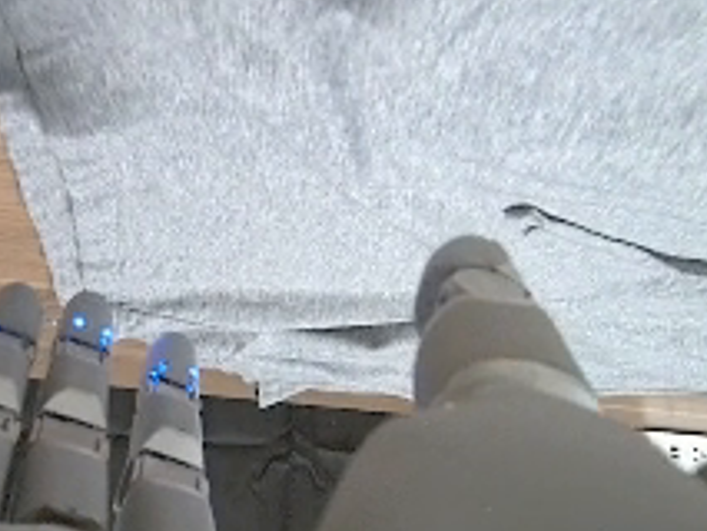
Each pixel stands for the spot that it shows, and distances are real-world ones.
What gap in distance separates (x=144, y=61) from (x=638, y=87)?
13.5 cm

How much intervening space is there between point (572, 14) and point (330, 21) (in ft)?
0.188

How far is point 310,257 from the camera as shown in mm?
356

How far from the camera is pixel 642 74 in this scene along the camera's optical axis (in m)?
0.231

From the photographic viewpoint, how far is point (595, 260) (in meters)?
0.388

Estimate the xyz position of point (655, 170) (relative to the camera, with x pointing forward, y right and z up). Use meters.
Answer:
(0.274, 0.088, 0.025)

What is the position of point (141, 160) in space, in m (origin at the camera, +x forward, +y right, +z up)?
(0.252, -0.074, 0.034)

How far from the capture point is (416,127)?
23.6 cm

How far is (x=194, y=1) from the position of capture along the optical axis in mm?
173

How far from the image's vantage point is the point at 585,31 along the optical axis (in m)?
0.211

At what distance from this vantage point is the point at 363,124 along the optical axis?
22.5 centimetres

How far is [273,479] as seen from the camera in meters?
0.803

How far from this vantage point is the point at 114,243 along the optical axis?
1.073 feet

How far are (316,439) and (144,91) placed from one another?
2.211 ft

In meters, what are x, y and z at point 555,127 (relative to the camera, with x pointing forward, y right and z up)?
(0.247, 0.054, 0.036)
